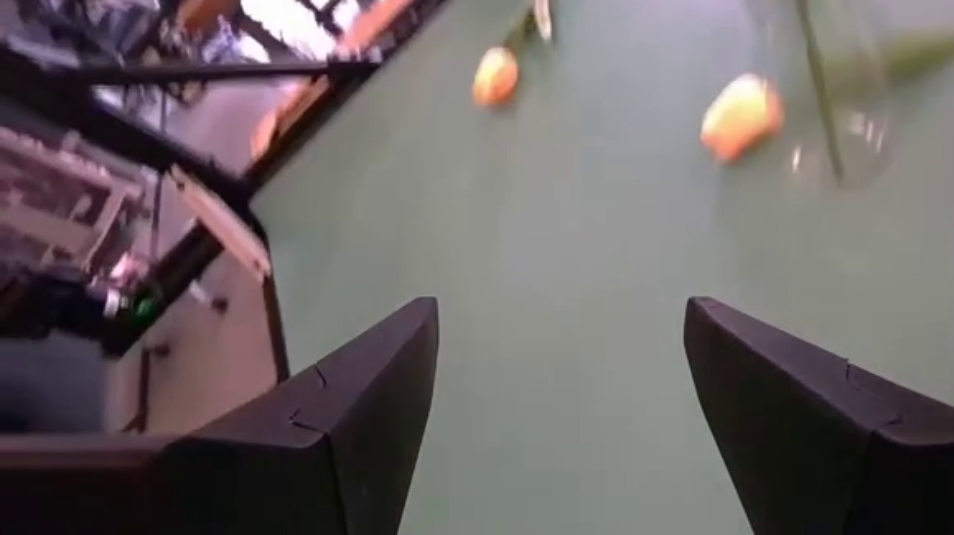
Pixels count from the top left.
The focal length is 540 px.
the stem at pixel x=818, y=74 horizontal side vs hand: Right
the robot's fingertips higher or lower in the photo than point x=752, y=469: Higher
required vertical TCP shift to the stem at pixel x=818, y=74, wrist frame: Up by 0.039 m
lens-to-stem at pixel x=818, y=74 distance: 0.244 m
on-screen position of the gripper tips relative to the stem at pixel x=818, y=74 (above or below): Below
